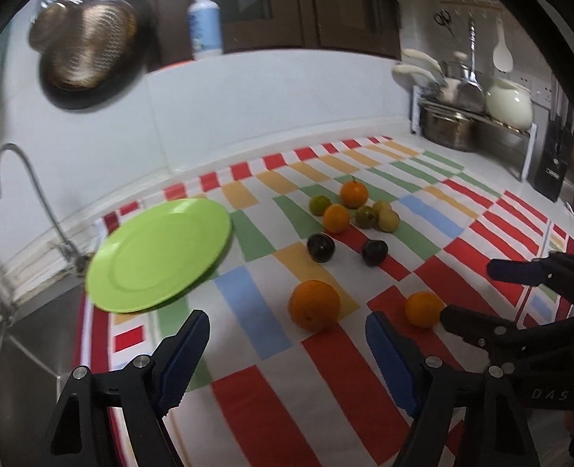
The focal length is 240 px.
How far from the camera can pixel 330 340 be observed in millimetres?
176

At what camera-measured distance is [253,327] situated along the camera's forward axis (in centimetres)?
19.4

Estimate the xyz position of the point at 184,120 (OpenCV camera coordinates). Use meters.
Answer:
(-0.189, -0.213, 0.382)

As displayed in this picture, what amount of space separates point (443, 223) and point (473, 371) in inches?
8.28

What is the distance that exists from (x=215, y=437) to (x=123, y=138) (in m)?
0.46

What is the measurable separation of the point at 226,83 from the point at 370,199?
337 mm

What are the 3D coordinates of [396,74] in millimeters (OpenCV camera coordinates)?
(327, -486, 549)

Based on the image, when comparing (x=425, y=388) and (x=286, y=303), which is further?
(x=286, y=303)

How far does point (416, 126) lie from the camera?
25.47 inches

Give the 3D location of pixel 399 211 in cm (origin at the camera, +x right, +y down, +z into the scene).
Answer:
(15.8, -3.2, 31.1)

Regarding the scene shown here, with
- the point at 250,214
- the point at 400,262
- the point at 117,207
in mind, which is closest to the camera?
the point at 400,262

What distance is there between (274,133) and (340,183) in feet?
0.66

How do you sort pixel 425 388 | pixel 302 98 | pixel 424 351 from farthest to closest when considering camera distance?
pixel 302 98 > pixel 424 351 > pixel 425 388

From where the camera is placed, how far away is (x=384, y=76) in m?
0.54

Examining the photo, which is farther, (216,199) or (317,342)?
(216,199)

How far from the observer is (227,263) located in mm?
262

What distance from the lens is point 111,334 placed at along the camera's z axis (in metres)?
0.19

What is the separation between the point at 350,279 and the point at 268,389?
0.13 m

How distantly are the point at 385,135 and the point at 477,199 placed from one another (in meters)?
0.37

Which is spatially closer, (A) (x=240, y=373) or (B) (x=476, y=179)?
(A) (x=240, y=373)

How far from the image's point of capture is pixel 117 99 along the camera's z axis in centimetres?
29.0

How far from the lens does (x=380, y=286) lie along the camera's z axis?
0.21 meters

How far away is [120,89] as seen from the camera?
27.9cm
